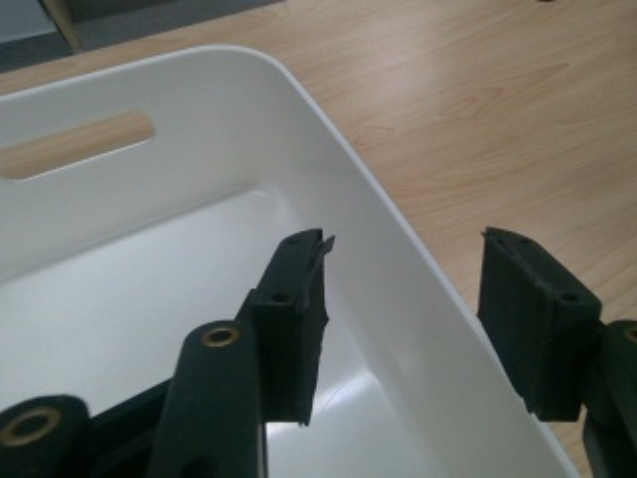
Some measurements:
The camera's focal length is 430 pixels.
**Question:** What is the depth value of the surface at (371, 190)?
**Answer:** 17.0 centimeters

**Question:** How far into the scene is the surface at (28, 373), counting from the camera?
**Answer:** 22.6 centimeters

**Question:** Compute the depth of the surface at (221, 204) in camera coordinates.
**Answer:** 27.6 centimeters

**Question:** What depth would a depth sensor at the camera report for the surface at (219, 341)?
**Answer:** 6.9 centimeters

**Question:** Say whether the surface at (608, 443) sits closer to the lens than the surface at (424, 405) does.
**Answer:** Yep

